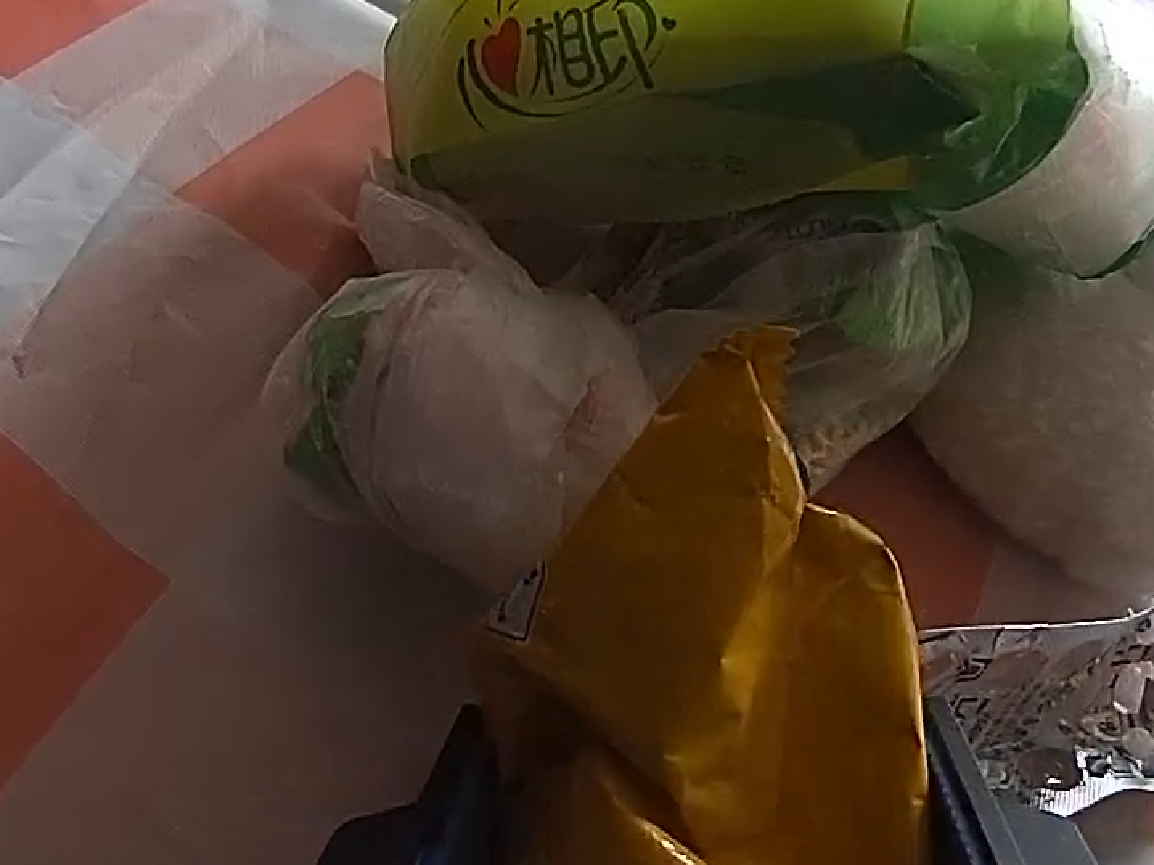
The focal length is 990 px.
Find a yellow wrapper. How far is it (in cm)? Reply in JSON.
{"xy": [698, 687], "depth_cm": 9.5}
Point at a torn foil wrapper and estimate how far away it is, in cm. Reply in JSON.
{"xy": [1074, 716], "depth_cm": 15.5}
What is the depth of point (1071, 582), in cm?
19.7
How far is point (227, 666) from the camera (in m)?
0.125
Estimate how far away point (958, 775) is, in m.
0.100
